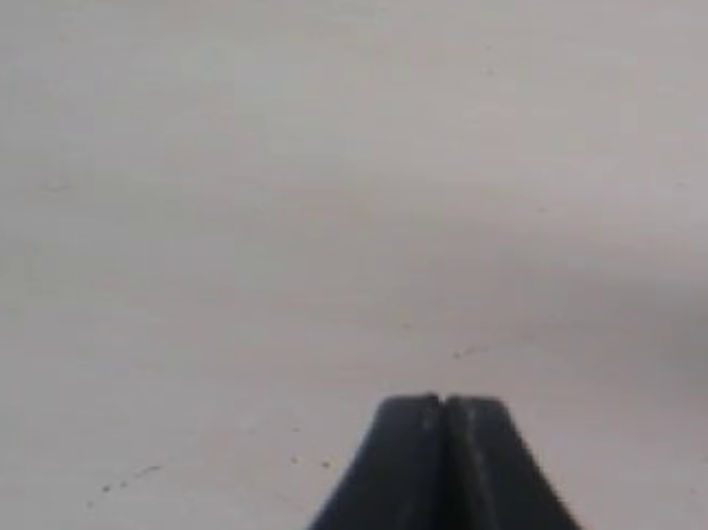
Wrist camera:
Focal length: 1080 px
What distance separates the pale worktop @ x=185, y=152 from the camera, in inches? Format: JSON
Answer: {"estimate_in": 17.9}
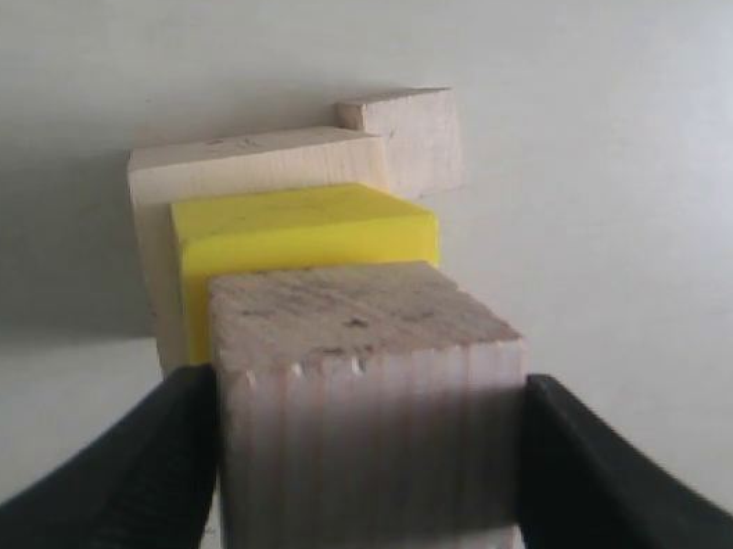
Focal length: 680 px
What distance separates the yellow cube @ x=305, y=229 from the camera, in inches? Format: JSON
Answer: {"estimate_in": 6.1}
